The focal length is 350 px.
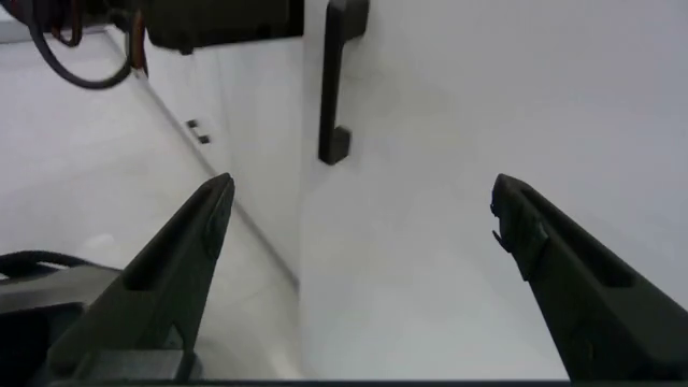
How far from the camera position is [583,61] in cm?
17.7

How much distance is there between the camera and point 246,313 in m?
0.75

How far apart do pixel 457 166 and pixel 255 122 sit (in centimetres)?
46.6

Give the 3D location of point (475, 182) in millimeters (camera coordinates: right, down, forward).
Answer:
(100, -8, 259)

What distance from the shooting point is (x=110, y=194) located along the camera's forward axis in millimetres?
993

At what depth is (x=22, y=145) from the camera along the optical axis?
1.14 m

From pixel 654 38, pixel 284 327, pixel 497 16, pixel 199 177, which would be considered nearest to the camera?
pixel 654 38

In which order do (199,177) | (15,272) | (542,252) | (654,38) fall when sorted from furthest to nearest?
(199,177) > (15,272) > (654,38) > (542,252)

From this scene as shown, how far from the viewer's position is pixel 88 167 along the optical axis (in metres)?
1.07

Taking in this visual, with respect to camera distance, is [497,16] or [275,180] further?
[275,180]

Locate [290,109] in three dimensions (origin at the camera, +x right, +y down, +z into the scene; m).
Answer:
(-0.075, -0.126, 0.524)

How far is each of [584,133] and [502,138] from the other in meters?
0.05

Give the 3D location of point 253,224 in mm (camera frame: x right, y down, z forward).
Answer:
(-233, 83, 932)

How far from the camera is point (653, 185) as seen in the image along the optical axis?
172 mm

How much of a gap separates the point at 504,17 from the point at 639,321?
0.19 meters

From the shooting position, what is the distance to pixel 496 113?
8.89 inches

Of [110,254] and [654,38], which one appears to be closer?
[654,38]

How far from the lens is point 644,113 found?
16.4 cm

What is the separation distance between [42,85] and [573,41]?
183.5 centimetres

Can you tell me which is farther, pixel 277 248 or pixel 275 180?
pixel 277 248

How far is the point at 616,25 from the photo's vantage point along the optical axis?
0.525 feet

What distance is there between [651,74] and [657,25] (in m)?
0.02
